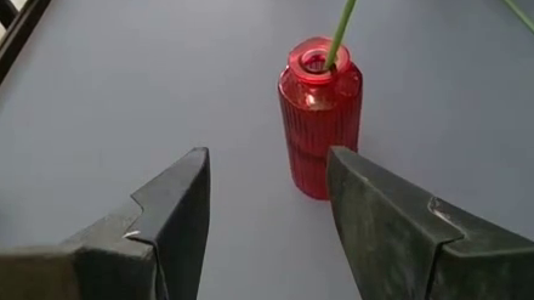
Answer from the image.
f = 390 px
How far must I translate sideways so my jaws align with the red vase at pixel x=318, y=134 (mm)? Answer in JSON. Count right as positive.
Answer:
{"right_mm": 43}
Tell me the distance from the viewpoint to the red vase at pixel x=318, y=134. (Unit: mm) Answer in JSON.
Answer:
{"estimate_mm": 243}
